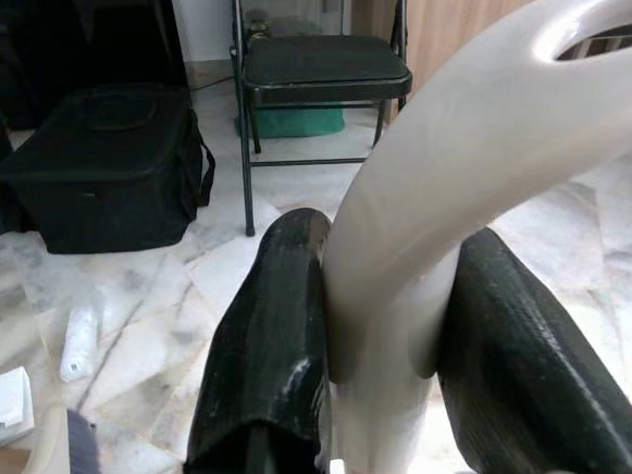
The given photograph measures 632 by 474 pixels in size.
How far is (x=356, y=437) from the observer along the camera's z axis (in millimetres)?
92

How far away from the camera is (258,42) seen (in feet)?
3.473

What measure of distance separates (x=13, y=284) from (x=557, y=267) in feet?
4.080

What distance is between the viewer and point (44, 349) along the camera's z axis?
0.867 m

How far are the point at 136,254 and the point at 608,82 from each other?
1.089 meters

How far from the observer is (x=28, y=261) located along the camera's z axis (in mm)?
1023

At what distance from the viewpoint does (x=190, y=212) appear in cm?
110.7

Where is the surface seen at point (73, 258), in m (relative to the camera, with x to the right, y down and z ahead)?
(-0.569, 0.050, 1.031)

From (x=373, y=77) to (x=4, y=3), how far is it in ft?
2.951

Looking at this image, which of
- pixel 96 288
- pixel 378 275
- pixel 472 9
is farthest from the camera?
pixel 472 9

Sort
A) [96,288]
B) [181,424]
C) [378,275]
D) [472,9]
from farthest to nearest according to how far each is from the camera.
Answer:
[472,9], [96,288], [181,424], [378,275]

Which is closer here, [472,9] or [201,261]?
[201,261]

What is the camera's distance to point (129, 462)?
72.5cm

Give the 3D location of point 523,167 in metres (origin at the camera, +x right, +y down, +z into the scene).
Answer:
(0.033, -0.011, 0.068)

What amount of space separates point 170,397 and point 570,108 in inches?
33.76

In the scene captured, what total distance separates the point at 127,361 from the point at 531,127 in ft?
2.999

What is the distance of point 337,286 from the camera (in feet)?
0.216

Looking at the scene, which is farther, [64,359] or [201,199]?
[201,199]

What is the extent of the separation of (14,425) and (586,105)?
0.928m

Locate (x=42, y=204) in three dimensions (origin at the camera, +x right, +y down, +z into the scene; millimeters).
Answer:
(-582, -69, 937)

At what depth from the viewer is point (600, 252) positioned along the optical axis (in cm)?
106.0

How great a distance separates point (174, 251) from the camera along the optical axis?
1053mm

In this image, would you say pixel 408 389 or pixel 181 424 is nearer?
pixel 408 389
